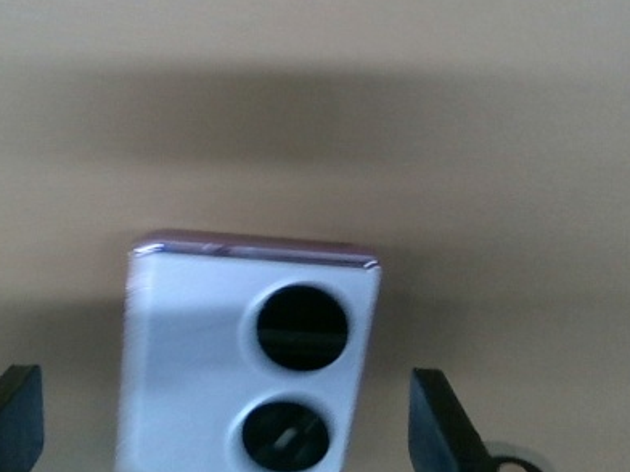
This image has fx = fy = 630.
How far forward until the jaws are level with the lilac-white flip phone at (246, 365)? 3.0 centimeters.
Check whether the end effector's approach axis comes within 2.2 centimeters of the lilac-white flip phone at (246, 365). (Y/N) Y.
